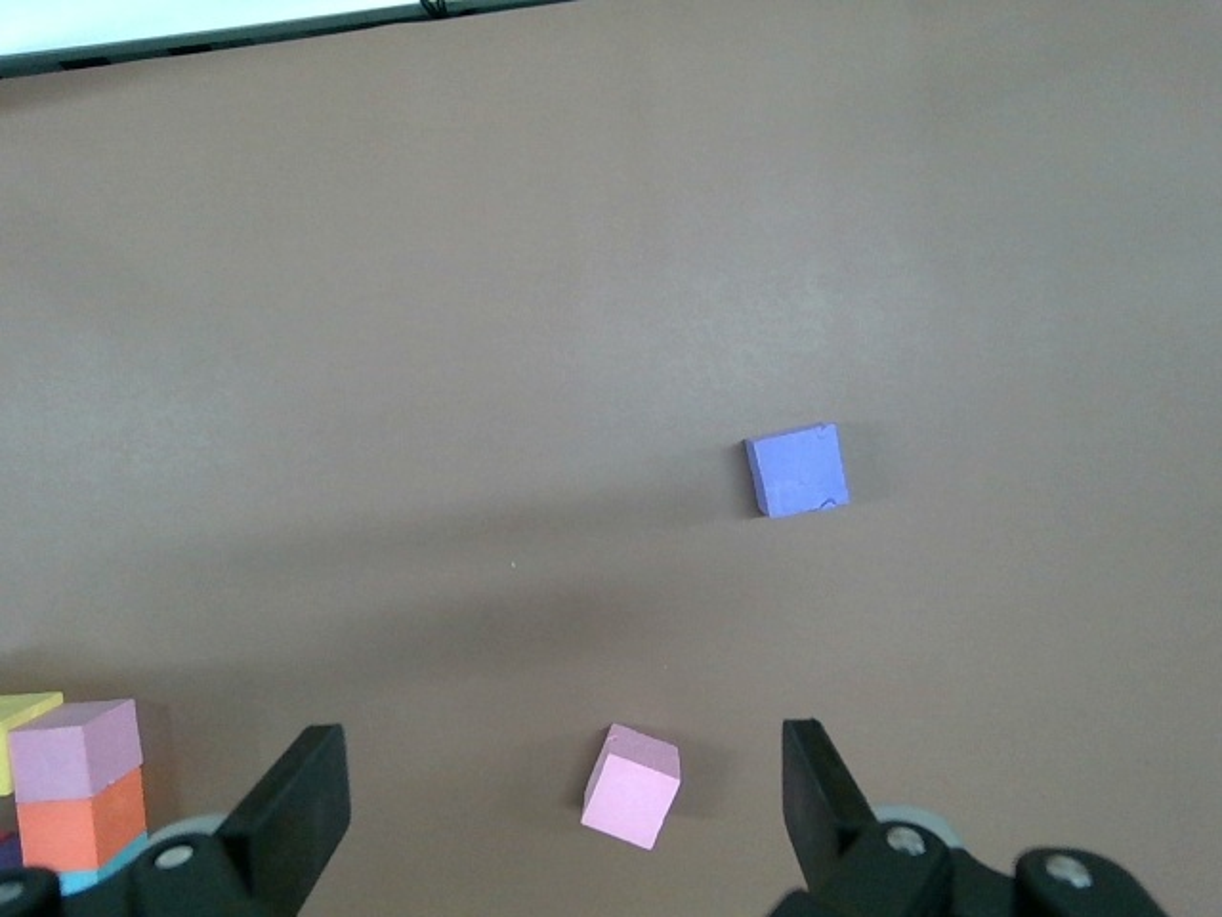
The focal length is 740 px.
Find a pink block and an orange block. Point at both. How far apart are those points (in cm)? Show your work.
Pink block: pixel (634, 782), depth: about 56.2 cm
Orange block: pixel (69, 835), depth: about 59.1 cm
Offset in the image plane: about 45.8 cm
Depth offset = 59.1 - 56.2 = 2.9 cm
Distance = sqrt(offset in the image plane^2 + depth offset^2) = sqrt(45.8^2 + 2.9^2) = 45.9 cm
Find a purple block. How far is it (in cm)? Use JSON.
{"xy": [83, 746], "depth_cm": 58.6}
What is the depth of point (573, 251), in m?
0.599
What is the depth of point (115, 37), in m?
0.585
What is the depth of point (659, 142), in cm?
59.0
